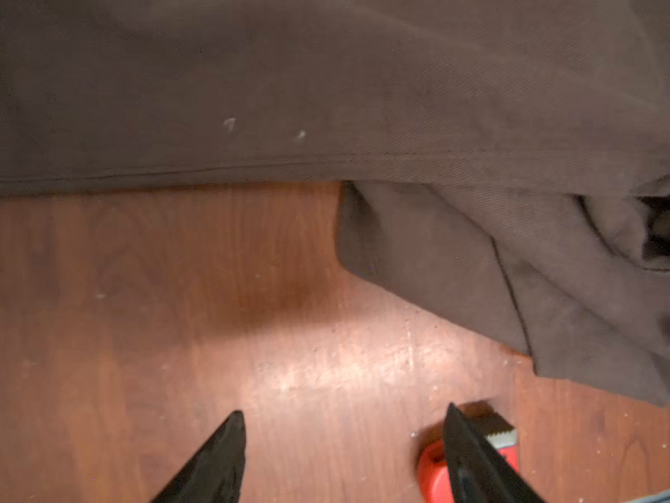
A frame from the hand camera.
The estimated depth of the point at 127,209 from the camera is 14.8 cm.
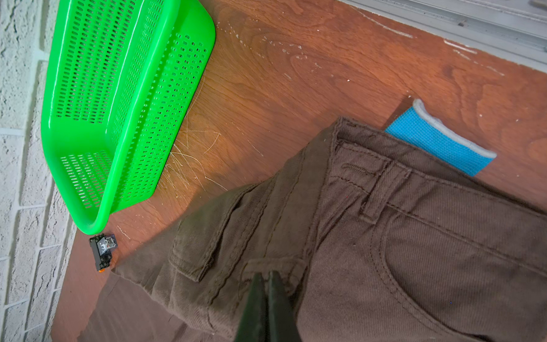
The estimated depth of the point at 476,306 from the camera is 16.4 cm.
